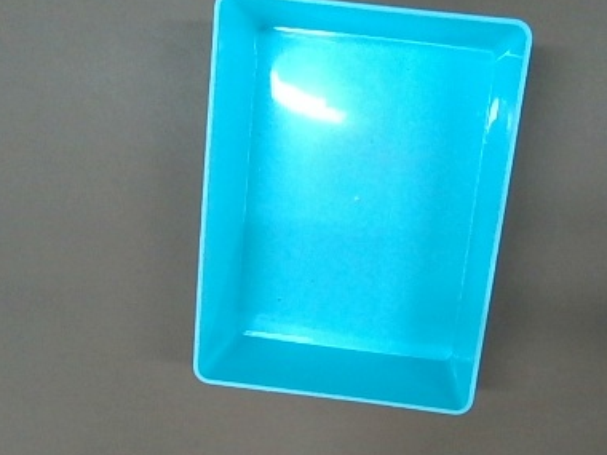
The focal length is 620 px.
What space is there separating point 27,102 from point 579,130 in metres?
0.52

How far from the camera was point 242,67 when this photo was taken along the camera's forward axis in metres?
0.55

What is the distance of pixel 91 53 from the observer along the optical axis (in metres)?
0.61

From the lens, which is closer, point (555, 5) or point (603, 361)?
point (555, 5)

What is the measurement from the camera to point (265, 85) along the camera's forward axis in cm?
59.0

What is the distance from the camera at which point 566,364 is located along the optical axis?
0.59m

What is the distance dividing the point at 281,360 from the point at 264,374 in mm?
32

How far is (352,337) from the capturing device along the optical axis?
616mm

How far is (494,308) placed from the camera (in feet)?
1.94

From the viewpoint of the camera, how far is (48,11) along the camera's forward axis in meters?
0.61

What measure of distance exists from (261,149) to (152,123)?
10.6cm

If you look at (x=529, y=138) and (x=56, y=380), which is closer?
(x=529, y=138)

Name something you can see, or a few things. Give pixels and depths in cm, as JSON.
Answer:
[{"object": "empty blue container", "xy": [360, 195], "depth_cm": 59.3}]

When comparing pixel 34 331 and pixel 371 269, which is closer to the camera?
pixel 371 269

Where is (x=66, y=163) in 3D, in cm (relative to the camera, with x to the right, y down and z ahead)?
(-22.7, -6.1, 63.0)

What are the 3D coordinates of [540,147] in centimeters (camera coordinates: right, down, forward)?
(22.1, -7.5, 56.2)

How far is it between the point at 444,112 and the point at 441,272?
0.497 feet

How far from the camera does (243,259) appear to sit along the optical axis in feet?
2.03
